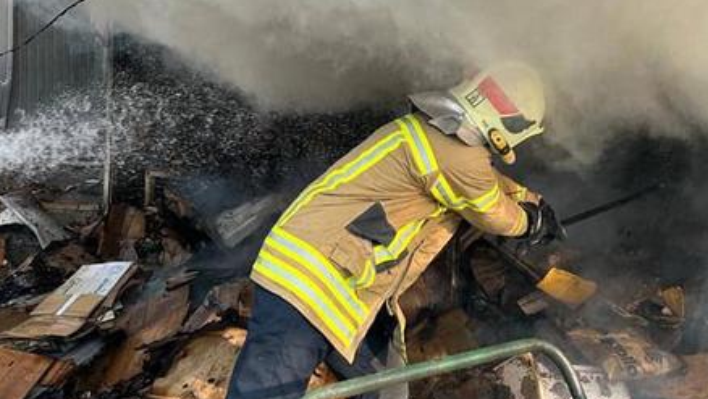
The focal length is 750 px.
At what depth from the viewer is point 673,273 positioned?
4413mm

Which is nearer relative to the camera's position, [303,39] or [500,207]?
[500,207]

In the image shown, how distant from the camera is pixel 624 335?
3915 mm

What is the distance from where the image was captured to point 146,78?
5.93m

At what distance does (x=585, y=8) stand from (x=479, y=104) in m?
1.12

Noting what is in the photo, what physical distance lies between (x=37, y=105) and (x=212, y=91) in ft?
5.56

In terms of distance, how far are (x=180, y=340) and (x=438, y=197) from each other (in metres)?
1.75

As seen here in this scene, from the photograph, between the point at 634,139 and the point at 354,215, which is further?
the point at 634,139

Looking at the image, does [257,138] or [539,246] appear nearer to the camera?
[539,246]

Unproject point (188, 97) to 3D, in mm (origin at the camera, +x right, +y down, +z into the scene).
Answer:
(-1253, -773, 5813)

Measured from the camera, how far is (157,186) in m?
5.60

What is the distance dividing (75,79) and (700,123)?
4.69 meters

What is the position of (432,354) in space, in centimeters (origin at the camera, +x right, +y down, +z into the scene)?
(42, 82, 393)

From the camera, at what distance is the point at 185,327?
4011mm

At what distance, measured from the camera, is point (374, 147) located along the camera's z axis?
9.97ft

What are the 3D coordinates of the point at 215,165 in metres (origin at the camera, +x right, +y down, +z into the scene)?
(-1.03, -0.25, 5.73)

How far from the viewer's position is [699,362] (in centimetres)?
382

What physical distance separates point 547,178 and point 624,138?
594 millimetres

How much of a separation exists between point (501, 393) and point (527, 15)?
191 cm

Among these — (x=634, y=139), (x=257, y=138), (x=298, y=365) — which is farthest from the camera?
(x=257, y=138)

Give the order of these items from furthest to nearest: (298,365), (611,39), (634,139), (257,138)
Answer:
1. (257,138)
2. (634,139)
3. (611,39)
4. (298,365)

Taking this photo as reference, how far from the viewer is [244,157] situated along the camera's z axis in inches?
225

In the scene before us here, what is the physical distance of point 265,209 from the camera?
4914mm
